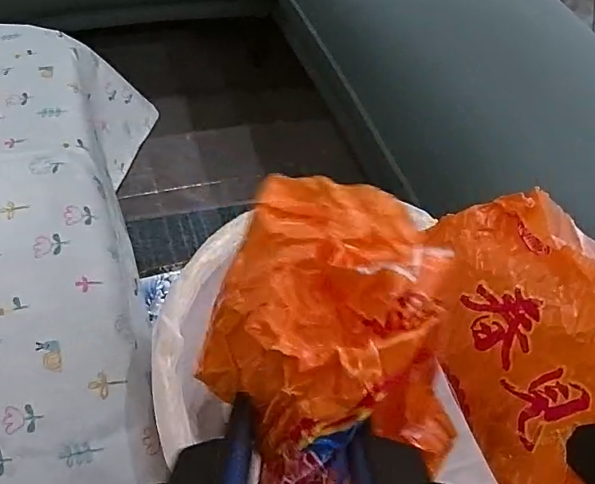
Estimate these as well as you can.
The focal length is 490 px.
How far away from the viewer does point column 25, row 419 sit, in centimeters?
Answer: That's 21.7cm.
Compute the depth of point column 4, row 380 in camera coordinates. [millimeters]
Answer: I'd say 225mm.
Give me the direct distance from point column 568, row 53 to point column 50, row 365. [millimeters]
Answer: Somewhere around 914mm.
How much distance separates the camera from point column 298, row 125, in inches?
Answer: Roughly 41.5in from the viewpoint.
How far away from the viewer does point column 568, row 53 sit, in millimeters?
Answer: 756mm or so.
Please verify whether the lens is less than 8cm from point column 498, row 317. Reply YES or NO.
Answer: NO
